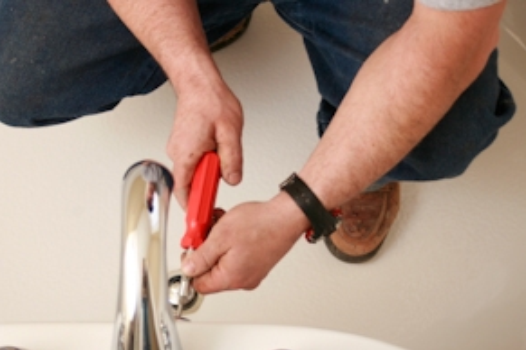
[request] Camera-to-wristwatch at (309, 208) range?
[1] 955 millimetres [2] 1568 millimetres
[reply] [1]
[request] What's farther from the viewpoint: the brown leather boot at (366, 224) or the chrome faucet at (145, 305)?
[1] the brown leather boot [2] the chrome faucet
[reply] [1]
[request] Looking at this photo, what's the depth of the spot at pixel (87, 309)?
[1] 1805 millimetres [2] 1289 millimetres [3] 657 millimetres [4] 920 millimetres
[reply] [2]
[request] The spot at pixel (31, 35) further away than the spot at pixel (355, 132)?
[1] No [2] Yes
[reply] [2]
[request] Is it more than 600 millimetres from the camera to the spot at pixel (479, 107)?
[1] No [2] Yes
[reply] [2]
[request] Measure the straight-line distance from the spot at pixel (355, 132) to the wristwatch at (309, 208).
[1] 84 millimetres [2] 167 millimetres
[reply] [1]
